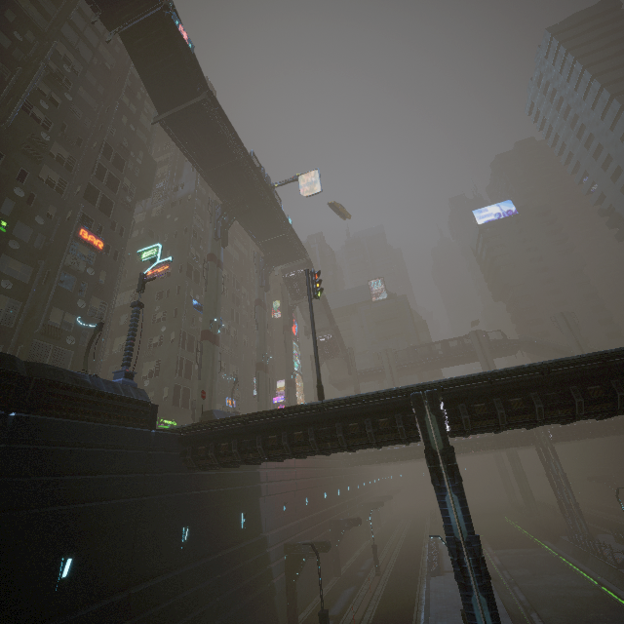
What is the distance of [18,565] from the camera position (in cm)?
945

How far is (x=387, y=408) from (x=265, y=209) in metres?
30.5

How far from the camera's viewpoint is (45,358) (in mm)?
20562

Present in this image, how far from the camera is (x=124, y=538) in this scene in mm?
12703

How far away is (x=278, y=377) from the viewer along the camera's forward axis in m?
61.0

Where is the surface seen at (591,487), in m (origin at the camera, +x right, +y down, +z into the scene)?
(52.54, 33.10, 58.69)

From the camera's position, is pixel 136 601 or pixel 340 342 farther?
pixel 340 342

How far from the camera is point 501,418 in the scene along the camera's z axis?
40.6ft

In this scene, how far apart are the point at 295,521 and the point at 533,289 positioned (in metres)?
71.9

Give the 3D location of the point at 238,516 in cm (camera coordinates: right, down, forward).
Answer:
(-472, 1310, 2002)

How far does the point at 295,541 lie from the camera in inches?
953

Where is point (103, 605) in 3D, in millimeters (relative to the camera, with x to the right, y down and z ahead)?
(-7475, 10555, 11203)

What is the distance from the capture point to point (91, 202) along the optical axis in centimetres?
2695

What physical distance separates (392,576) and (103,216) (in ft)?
142

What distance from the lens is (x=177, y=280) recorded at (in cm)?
3659

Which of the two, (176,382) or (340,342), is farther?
(340,342)

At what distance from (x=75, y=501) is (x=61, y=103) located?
31379 millimetres

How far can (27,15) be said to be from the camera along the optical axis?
27.2 meters

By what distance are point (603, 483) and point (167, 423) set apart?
66.5 metres

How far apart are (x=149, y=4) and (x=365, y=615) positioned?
48.5m

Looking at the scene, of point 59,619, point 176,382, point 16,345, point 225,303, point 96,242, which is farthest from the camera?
point 225,303

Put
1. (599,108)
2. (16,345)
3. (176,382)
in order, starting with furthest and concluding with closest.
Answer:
(599,108) > (176,382) > (16,345)

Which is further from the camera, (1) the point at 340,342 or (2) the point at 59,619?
(1) the point at 340,342
